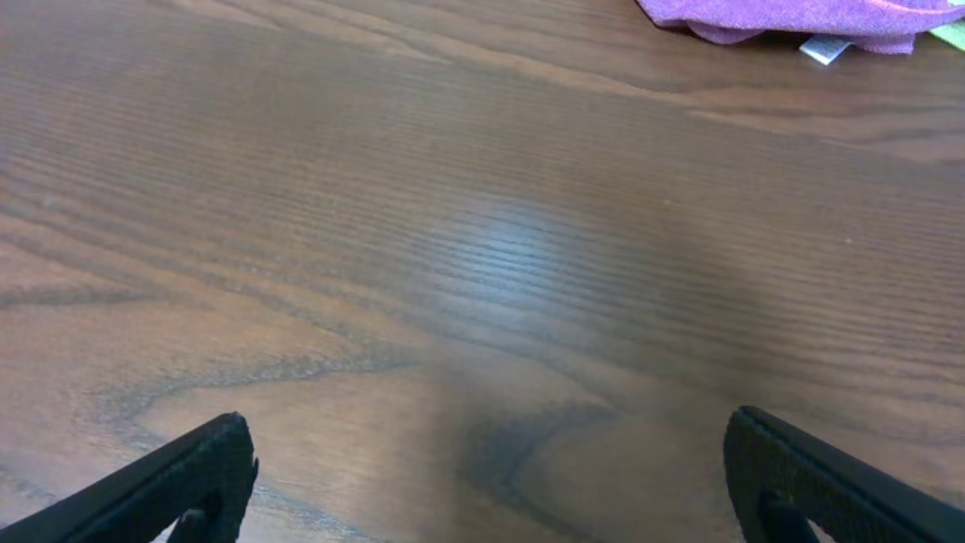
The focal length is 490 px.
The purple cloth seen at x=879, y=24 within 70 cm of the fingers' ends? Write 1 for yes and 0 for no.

1

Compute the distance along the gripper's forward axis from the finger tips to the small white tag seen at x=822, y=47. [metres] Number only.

0.279

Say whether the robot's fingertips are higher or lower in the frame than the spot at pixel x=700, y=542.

higher

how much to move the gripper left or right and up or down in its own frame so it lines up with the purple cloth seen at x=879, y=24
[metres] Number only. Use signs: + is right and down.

0.230, -0.083

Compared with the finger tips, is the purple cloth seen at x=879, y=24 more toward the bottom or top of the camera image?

top

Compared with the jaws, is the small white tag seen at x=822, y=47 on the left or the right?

right

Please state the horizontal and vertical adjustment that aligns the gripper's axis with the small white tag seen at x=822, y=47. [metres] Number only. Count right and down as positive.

0.224, -0.072

